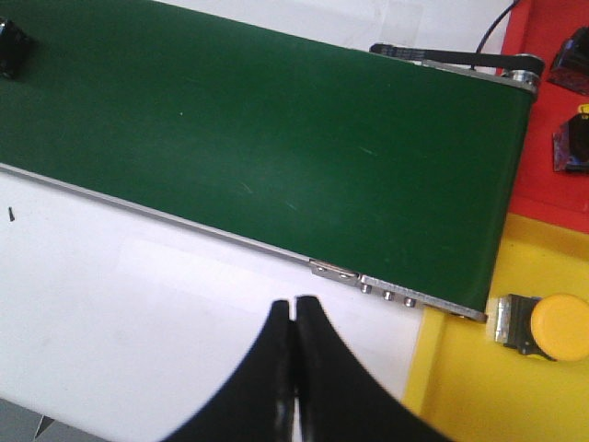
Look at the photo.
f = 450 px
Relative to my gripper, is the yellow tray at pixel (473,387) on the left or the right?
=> I'd say right.
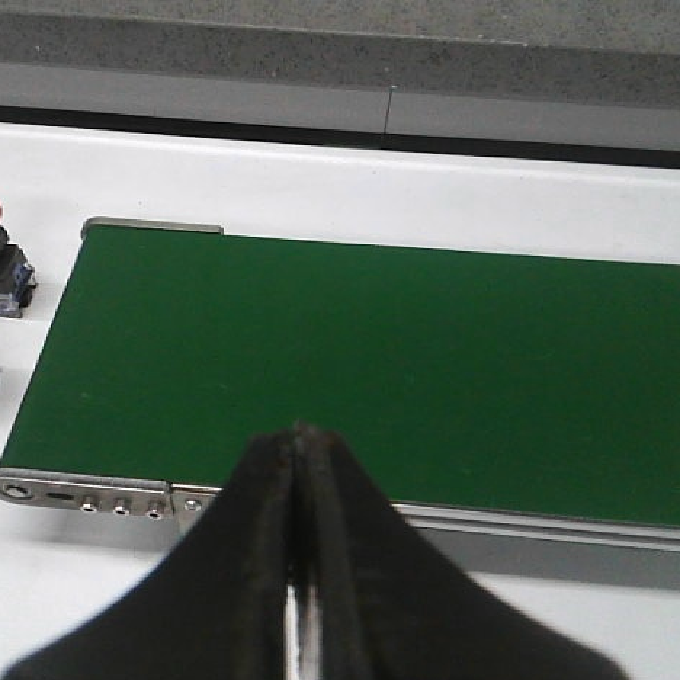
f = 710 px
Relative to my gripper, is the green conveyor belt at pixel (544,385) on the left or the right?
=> I'd say right.
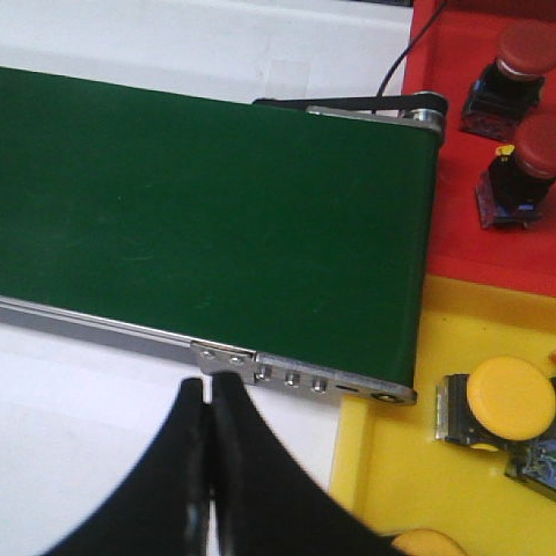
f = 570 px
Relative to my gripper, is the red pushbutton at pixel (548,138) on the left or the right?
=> I'd say right.
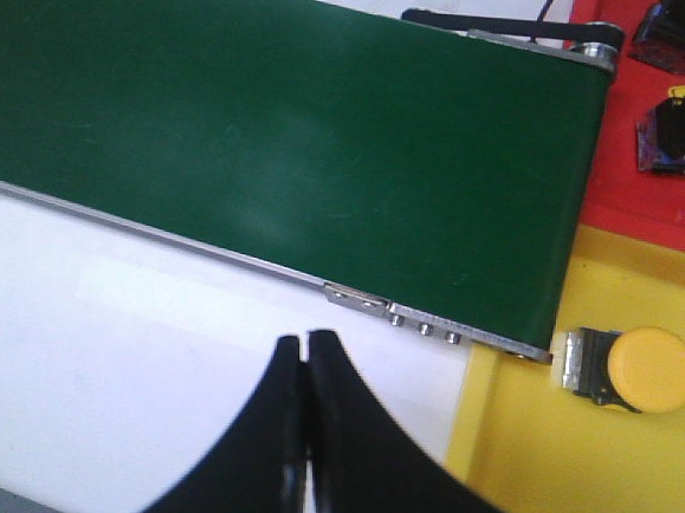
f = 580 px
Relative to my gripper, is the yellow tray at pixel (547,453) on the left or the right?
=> I'd say right.
